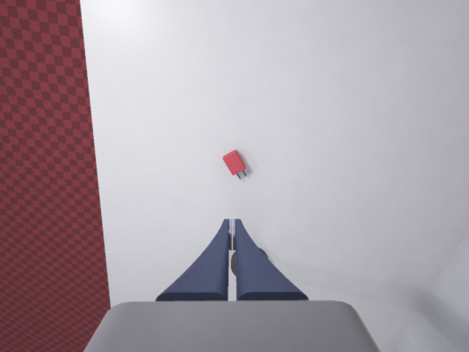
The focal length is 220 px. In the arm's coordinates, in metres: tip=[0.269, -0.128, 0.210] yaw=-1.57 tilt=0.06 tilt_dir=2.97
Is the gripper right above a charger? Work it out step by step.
Charger: at (234, 163)
Spot straight below the gripper: (233, 139)
Offset right in the image: about 0.002 m
Offset up in the image: about -0.040 m
Image right, in the arm's axes = (cos(yaw), sin(yaw)) = (cos(-1.57), sin(-1.57)) = (0.001, -1.000)
Image up, in the arm's axes = (-sin(yaw), cos(yaw)) = (1.000, 0.001)
Move = offset right * image right + offset up * image up = 0.002 * (0.001, -1.000) + (-0.040) * (1.000, 0.001) = (-0.040, -0.002) m
Goal = tip + move = (0.269, -0.128) + (-0.040, -0.002) = (0.229, -0.130) m
Distance to move = sqrt((-0.040)^2 + (-0.002)^2) = 0.040 m
Lined up (within 0.02 m)? 0.040 >= 0.02, so no
